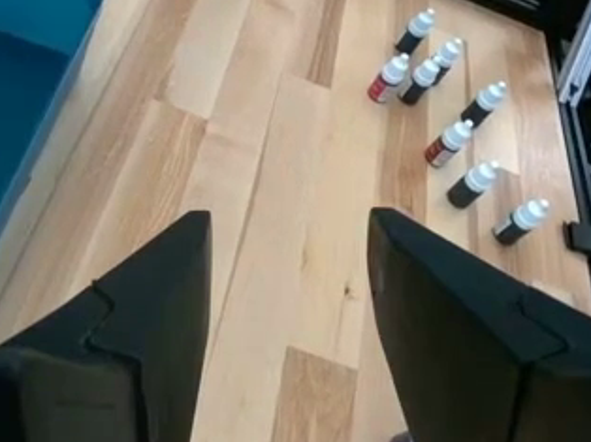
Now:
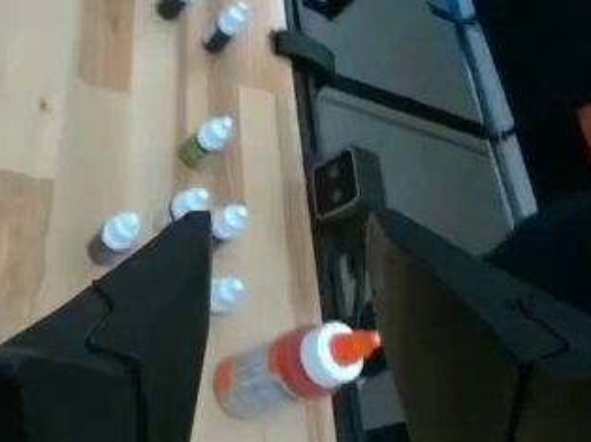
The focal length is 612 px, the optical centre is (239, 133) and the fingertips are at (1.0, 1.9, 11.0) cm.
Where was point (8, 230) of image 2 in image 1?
[316, 417]
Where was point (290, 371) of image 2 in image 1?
out of view
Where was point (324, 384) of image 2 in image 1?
out of view
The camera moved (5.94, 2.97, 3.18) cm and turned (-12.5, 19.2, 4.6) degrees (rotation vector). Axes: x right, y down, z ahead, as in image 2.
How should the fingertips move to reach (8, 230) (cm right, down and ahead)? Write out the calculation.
Match in image 1: (316, 417)
Lens distortion: small
Corrected for the turn = (316, 417) rotated by (12.5, -19.2, -4.6) degrees = (126, 270)
Disparity in x = 126 - 8 = 118 px
Pixels from centre = 126 - 239 = -113 px
Depth = (focal length * move right - pixels from centre * move ahead) / disparity = (612 * 5.94 - (-113) * 3.18) / 118 = (3635.28 - (-359.34)) / 118 = 3994.62 / 118 = 33.9 cm
Right of the camera = (x - centre x) * depth / focal length = (8 - 239) * 33.9 / 612 = -12.8 cm
Down from the camera = (y - centre y) * depth / focal length = (230 - 133) * 33.9 / 612 = 5.4 cm
Offset = (right, down, depth) - fingertips = (-12.8, 5.4, 33.9) - (1.0, 1.9, 11.0) = (-13.8, 3.5, 22.9) cm
Would closing now pinch that exact spot? no
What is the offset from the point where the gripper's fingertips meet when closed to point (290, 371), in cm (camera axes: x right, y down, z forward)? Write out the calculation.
Match in image 1: out of view, so can't triangulate
Depth ≈ 29.3 cm
Right of the camera = (x - centre x) * depth / focal length = (290 - 239) * 29.3 / 612 = 2.4 cm
Down from the camera = (y - centre y) * depth / focal length = (371 - 133) * 29.3 / 612 = 11.4 cm
Offset = (right, down, depth) - fingertips = (2.4, 11.4, 29.3) - (1.0, 1.9, 11.0) = (1.4, 9.5, 18.3) cm
Would closing now pinch that exact spot? no
